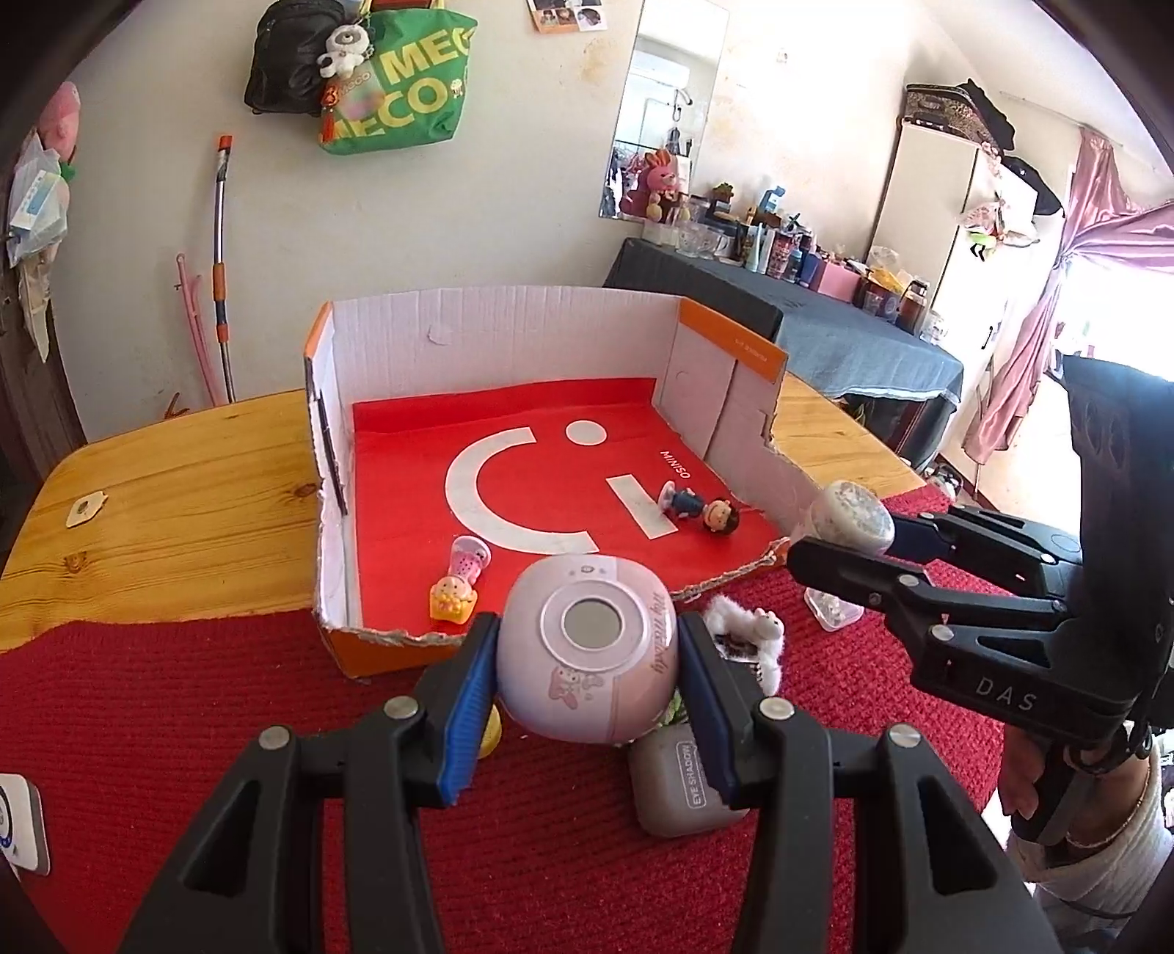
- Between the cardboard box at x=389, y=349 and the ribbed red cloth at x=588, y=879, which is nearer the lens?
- the ribbed red cloth
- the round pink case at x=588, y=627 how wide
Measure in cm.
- about 4.3 cm
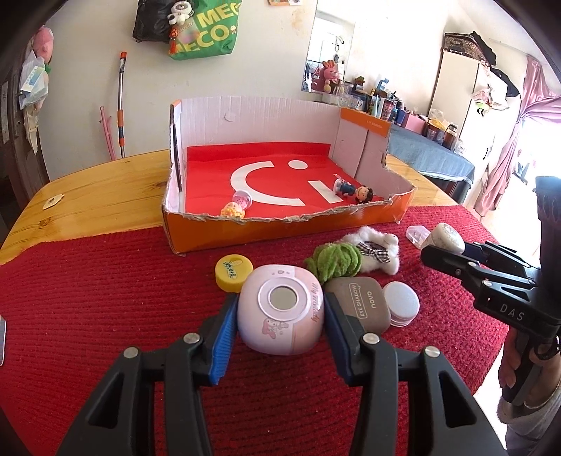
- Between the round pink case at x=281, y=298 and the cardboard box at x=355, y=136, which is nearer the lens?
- the round pink case
